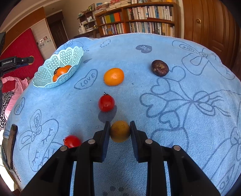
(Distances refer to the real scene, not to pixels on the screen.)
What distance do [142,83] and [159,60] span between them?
74 millimetres

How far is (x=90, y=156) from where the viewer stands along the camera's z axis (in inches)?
2.37

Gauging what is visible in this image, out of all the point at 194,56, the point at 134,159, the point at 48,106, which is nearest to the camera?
the point at 134,159

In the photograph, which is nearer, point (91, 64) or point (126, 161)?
point (126, 161)

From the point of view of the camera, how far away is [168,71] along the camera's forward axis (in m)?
0.19

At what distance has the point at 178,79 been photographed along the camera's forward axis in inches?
7.13

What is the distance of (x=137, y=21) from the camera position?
1.06m

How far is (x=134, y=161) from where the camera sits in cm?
10.2

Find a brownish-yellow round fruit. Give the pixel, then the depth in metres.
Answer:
(120,131), 0.111 metres

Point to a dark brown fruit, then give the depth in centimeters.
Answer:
[160, 68], 18.9 centimeters

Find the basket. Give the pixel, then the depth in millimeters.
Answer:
(44, 75), 280 millimeters

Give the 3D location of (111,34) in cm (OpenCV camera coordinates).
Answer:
(-18.5, -128.1, 159.6)

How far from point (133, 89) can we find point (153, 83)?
4.5cm

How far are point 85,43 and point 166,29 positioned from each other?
1053mm

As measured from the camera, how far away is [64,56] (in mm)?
325

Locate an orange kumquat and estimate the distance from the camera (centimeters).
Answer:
(113, 76), 18.6 centimeters

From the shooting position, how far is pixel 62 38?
382.2 cm

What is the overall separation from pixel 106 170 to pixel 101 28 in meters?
2.29

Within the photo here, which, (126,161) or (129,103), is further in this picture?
(129,103)

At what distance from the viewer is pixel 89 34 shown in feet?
5.40

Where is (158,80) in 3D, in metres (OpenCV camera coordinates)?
(0.083, -0.039, 0.192)
